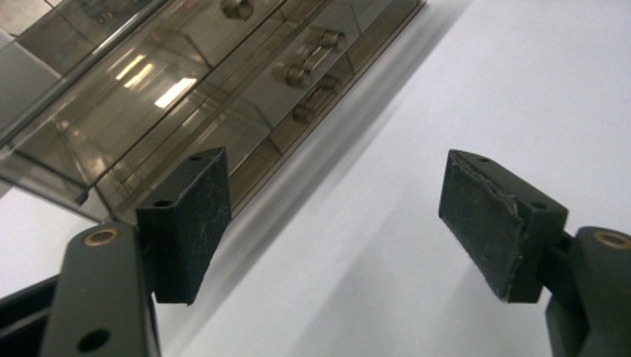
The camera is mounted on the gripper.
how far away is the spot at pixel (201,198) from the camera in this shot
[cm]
8.7 cm
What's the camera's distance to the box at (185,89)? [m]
0.140 m
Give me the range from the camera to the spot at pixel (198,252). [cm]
8.5 cm
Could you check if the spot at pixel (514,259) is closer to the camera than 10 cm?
yes
